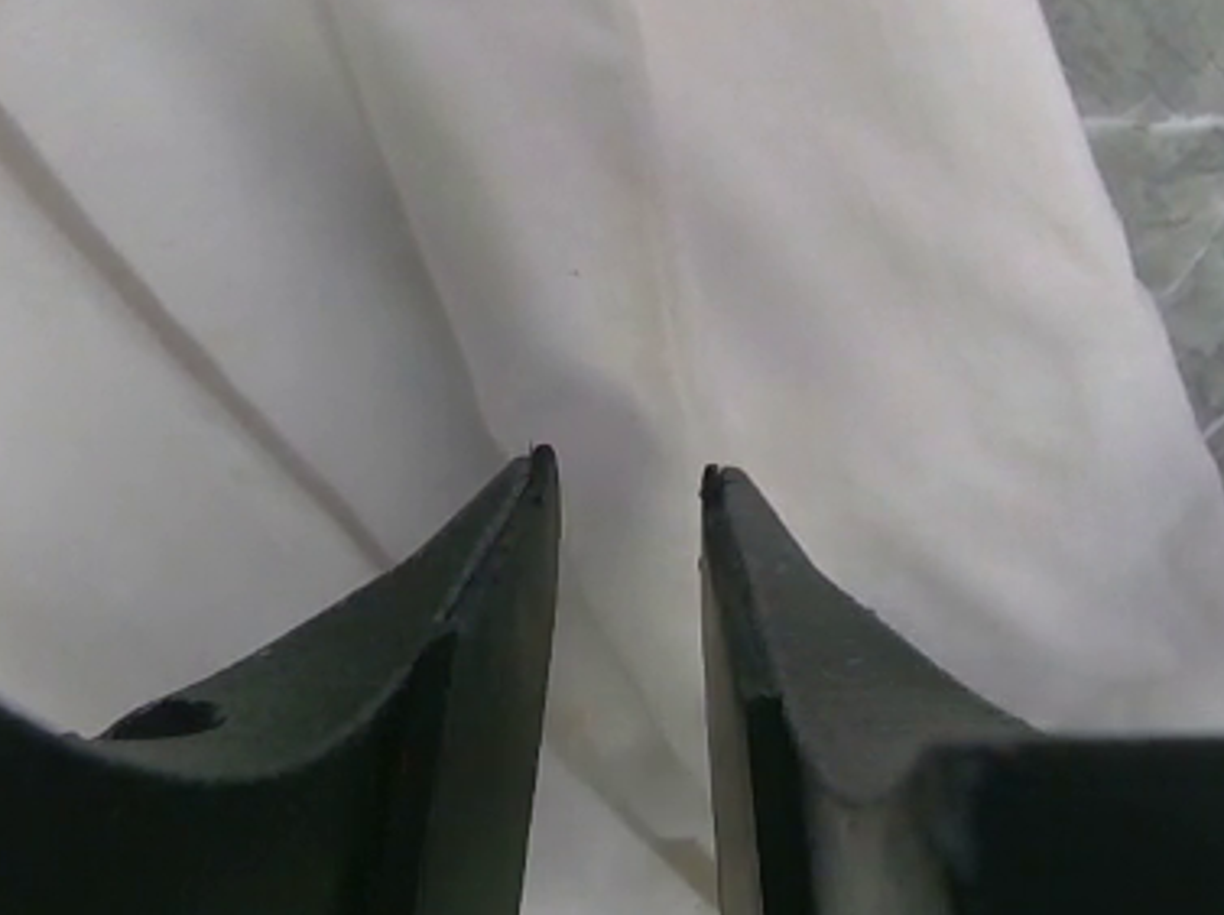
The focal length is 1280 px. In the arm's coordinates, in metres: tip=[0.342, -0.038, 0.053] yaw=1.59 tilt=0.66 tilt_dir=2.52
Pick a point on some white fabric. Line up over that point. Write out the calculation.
White fabric: pixel (287, 37)
Going straight down, the gripper lands at: (542, 395)
Error right in the image ≈ -0.027 m
Error up in the image ≈ 0.049 m
Image right, in the arm's axes = (cos(yaw), sin(yaw)) = (cos(1.59), sin(1.59)) = (-0.019, 1.000)
Image up, in the arm's axes = (-sin(yaw), cos(yaw)) = (-1.000, -0.019)
Move = error right * image right + error up * image up = -0.027 * (-0.019, 1.000) + 0.049 * (-1.000, -0.019) = (-0.048, -0.028) m
Target = tip + move = (0.342, -0.038) + (-0.048, -0.028) = (0.294, -0.066) m
Length of the move = sqrt((-0.048)^2 + (-0.028)^2) = 0.056 m
Already lined up (within 0.02 m)? 0.056 >= 0.02, so no
